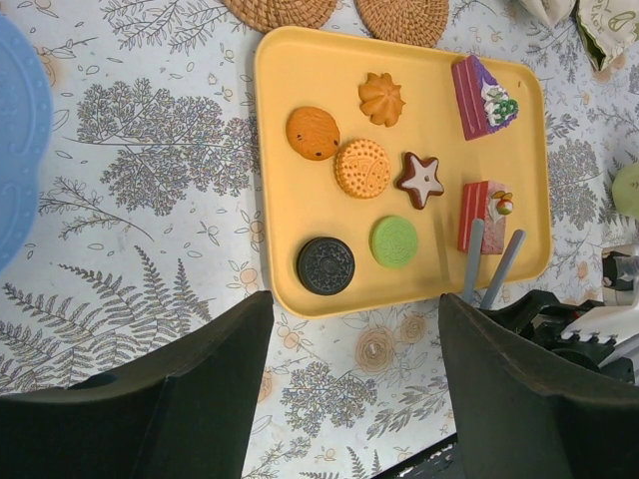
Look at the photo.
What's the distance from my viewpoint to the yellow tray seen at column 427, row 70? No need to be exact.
38 cm

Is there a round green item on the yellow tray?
Yes, there is a round green item on the yellow tray.

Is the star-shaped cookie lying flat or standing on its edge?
The star-shaped cookie is lying flat.

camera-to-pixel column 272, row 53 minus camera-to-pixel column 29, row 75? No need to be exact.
7 cm

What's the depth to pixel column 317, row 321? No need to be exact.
35 cm

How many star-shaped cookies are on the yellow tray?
There is one star-shaped cookie on the yellow tray.

